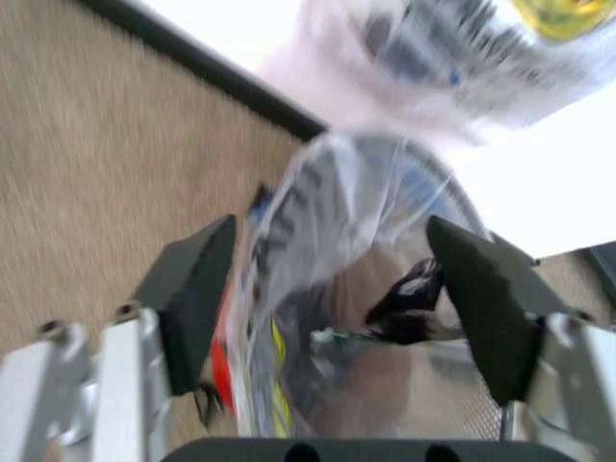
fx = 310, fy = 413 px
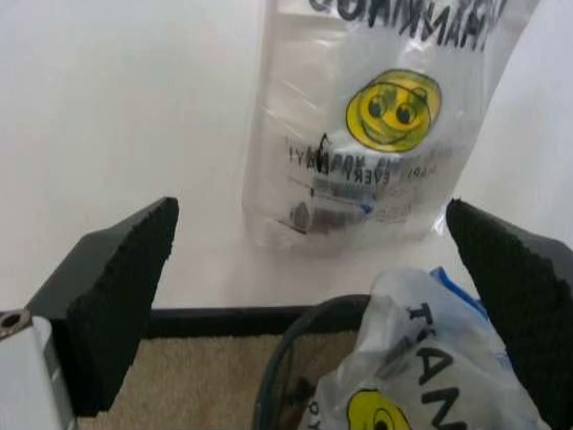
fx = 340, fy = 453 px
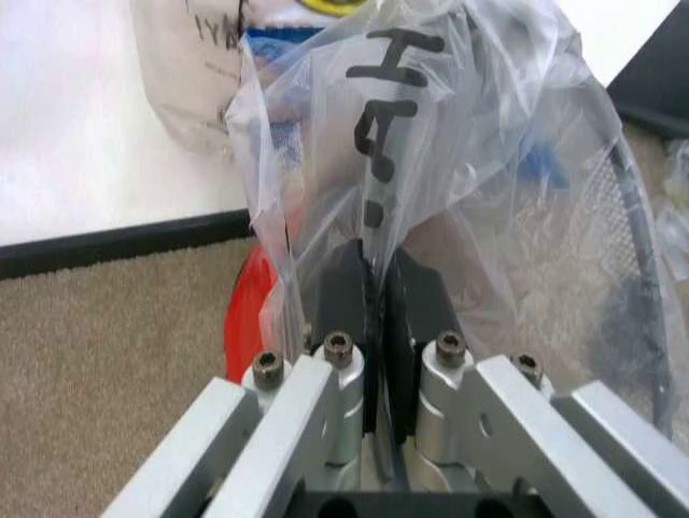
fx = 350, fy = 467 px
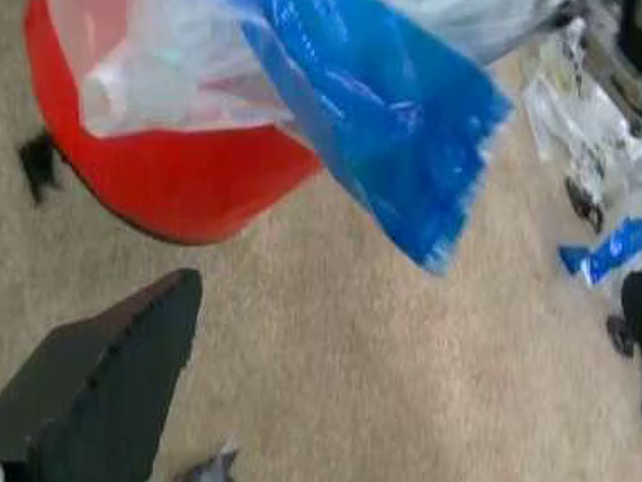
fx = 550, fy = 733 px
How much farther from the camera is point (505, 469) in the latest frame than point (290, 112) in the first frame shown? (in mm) 136 mm
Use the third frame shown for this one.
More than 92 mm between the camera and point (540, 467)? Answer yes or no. no
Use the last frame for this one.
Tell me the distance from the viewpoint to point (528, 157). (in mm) roughly 894 mm
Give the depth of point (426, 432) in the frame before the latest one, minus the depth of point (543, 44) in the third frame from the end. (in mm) -348 mm
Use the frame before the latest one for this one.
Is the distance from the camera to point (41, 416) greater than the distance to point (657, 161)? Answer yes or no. no
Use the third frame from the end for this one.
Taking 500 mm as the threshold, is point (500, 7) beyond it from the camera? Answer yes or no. no
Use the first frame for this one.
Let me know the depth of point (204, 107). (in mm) roughly 464 mm
